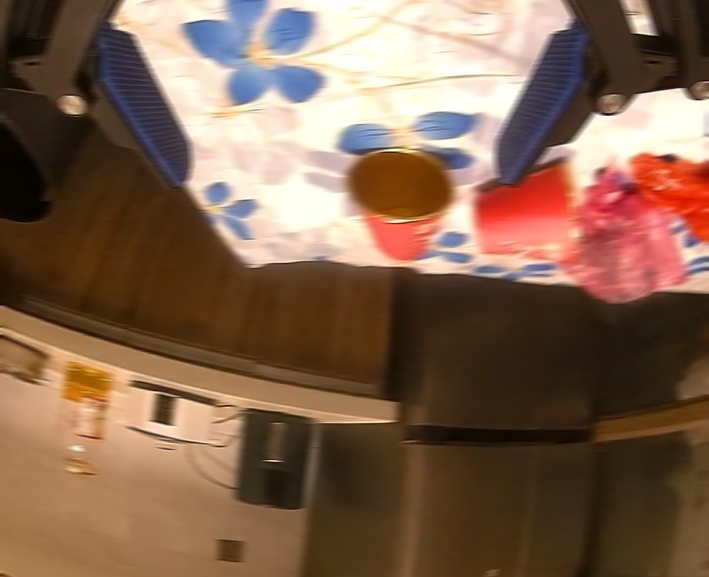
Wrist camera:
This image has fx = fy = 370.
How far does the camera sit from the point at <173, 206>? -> 0.818 m from the camera.
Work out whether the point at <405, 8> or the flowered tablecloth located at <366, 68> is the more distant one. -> The flowered tablecloth located at <366, 68> is further away.
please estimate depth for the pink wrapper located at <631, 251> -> 0.245 m.
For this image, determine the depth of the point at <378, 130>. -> Somewhere near 0.251 m.
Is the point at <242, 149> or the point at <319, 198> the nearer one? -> That would be the point at <242, 149>.
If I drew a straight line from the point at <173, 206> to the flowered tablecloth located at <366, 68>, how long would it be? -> 0.764 m or so.
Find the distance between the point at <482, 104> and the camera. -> Maybe 0.215 m.
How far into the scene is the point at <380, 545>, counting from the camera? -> 0.733 m or so.
